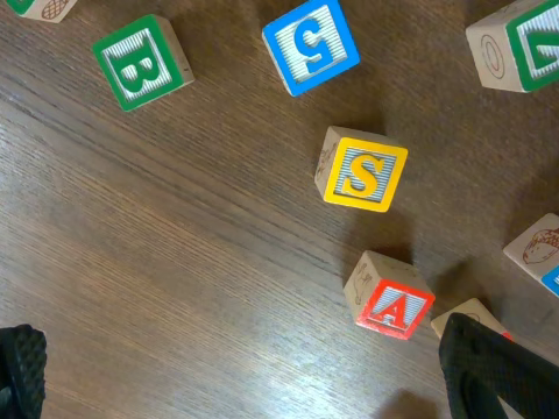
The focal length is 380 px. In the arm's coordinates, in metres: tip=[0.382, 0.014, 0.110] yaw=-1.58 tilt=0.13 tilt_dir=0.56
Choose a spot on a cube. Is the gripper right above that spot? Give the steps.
Cube: pixel (535, 41)
Spot straight below the gripper: (245, 198)
Error right in the picture ≈ 0.109 m
Error up in the picture ≈ 0.077 m
Picture right, in the arm's axes = (cos(yaw), sin(yaw)) = (cos(-1.58), sin(-1.58)) = (-0.009, -1.000)
Picture up, in the arm's axes = (-sin(yaw), cos(yaw)) = (1.000, -0.009)
Move = error right × picture right + error up × picture up = 0.109 × (-0.009, -1.000) + 0.077 × (1.000, -0.009) = (0.076, -0.110) m
Target = tip + move = (0.382, 0.014) + (0.076, -0.110) = (0.458, -0.096) m
Distance to move = √(0.076² + (-0.110)²) = 0.134 m
Lined up (within 0.02 m)? 0.134 ≥ 0.02, so no
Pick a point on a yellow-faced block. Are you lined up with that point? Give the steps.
Yellow-faced block: pixel (361, 161)
Spot straight below the gripper: (245, 198)
Error right in the picture ≈ 0.051 m
Error up in the picture ≈ 0.028 m
Picture right, in the arm's axes = (cos(yaw), sin(yaw)) = (cos(-1.58), sin(-1.58)) = (-0.009, -1.000)
Picture up, in the arm's axes = (-sin(yaw), cos(yaw)) = (1.000, -0.009)
Move = error right × picture right + error up × picture up = 0.051 × (-0.009, -1.000) + 0.028 × (1.000, -0.009) = (0.028, -0.051) m
Target = tip + move = (0.382, 0.014) + (0.028, -0.051) = (0.410, -0.037) m
Distance to move = √(0.028² + (-0.051)²) = 0.058 m
Lined up (within 0.02 m)? 0.058 ≥ 0.02, so no
